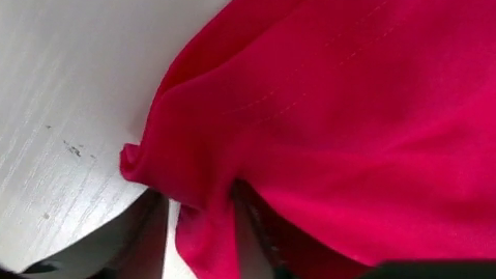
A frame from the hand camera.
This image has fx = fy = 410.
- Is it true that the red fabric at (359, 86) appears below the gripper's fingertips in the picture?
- No.
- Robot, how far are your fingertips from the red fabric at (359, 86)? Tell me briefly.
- About 6 cm straight-line.
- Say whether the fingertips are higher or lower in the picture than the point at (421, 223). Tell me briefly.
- In the picture, the fingertips appear higher than the point at (421, 223).
